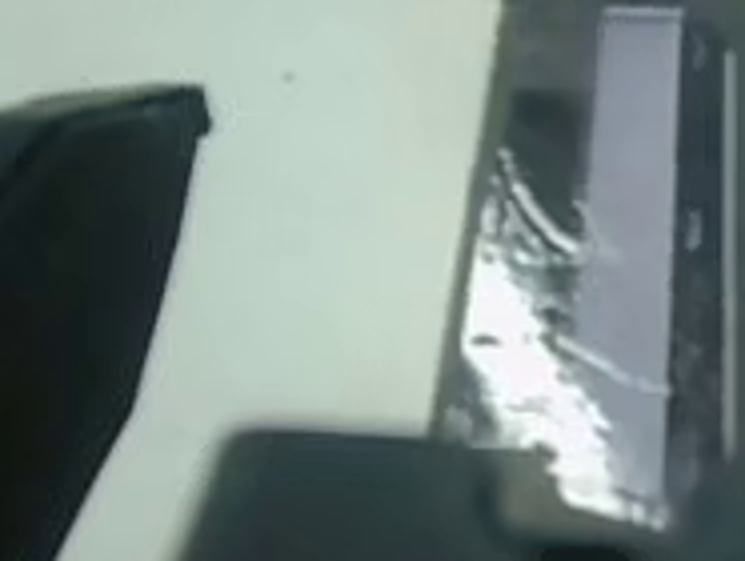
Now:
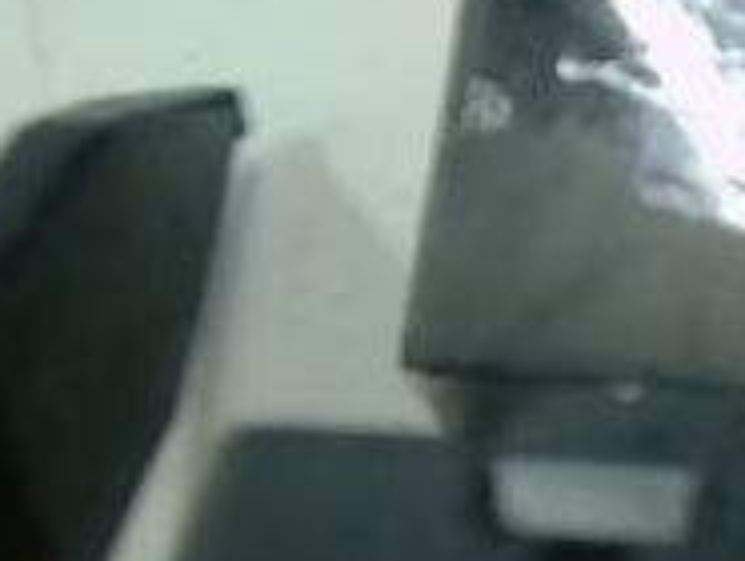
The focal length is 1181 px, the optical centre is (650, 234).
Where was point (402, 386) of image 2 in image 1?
out of view
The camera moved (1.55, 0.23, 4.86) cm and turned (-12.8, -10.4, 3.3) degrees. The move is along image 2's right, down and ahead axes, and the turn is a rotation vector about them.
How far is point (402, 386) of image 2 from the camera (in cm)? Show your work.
Same point in image 1: out of view, so can't triangulate
Depth by eye ≈ 10.9 cm
